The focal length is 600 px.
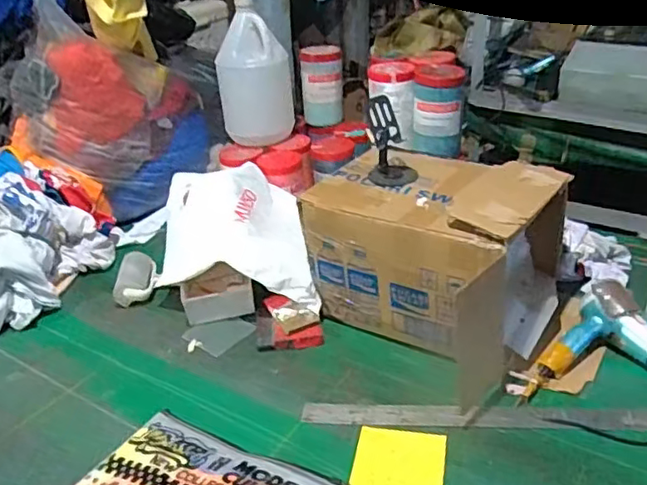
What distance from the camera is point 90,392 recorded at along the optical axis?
95.0cm

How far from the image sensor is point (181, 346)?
3.358 feet

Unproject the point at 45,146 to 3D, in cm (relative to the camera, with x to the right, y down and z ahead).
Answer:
(-62.9, -21.7, 137.0)

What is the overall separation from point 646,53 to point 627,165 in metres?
0.327

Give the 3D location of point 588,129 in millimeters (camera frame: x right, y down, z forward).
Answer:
(824, -350, 1827)

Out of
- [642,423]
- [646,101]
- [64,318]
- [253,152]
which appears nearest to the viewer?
[642,423]

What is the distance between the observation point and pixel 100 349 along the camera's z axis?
1.040 meters

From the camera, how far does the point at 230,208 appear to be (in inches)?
42.93

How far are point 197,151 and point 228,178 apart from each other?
14.13 inches

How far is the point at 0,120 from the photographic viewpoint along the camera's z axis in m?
1.469

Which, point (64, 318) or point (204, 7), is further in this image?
point (204, 7)

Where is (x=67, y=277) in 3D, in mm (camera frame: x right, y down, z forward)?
(-523, 72, 1239)

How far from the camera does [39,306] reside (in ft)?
3.664

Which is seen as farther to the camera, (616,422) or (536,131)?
(536,131)

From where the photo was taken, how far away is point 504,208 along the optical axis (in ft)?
2.679

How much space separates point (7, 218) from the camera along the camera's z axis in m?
1.145

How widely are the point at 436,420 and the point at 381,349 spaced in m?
0.174

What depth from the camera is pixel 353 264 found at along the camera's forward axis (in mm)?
943

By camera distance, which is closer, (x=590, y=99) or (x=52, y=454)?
(x=52, y=454)

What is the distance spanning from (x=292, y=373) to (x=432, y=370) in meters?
0.217

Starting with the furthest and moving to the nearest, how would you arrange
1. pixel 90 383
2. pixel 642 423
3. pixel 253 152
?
pixel 253 152
pixel 90 383
pixel 642 423

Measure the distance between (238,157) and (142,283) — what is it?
364mm

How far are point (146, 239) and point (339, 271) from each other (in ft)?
1.946
